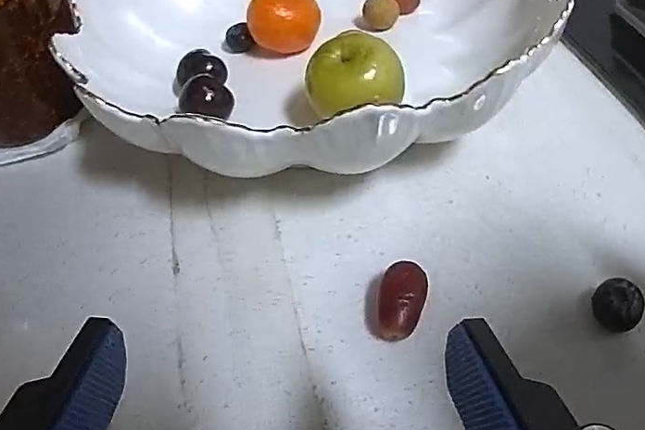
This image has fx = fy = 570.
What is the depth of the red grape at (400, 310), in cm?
22.4
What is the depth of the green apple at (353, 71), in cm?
27.3
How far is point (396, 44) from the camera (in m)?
0.339
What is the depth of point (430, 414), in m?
0.187
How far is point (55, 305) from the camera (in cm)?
24.8
